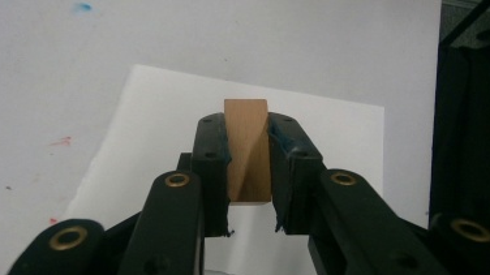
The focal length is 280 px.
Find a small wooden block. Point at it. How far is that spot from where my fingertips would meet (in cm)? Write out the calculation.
Where the fingertips would meet: pixel (243, 144), depth ≈ 10.8 cm
Small wooden block: pixel (246, 150), depth ≈ 10.4 cm
Ahead = object depth - fingertip depth = 10.4 - 10.8 = -0.4 cm
Right of the fingertips ≈ 0.1 cm
Down from the fingertips ≈ 0.2 cm
Distance = √(ahead² + right² + down²) = √((-0.4)² + 0.1² + 0.2²) = 0.5 cm
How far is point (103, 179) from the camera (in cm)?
14.9
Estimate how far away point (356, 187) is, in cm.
7.6
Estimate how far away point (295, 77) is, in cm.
16.7
